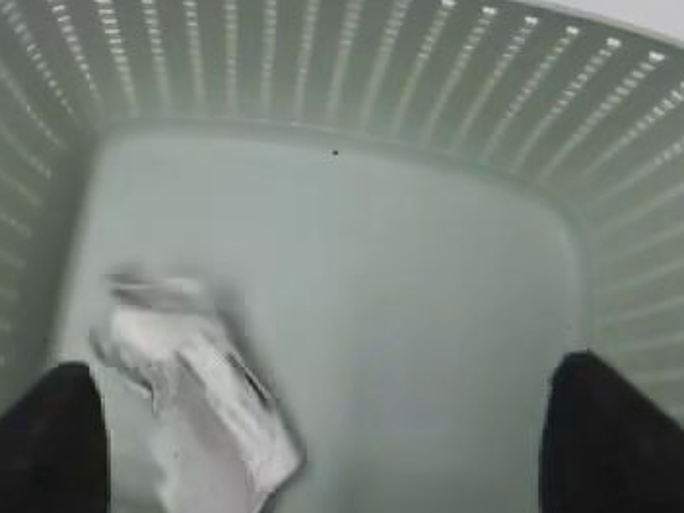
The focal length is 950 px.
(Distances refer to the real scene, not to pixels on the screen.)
Prompt: Measure how far pixel 205,20 and pixel 580,444 are from each other. Roughly is fine. Spell it out.
Response: One hundred seventy-two millimetres.

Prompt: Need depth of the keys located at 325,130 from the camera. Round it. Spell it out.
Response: Not in this picture.

Prompt: Point to the basket.
Response: 649,158

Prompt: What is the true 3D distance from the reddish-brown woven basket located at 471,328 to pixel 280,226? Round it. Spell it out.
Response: No reddish-brown woven basket visible.

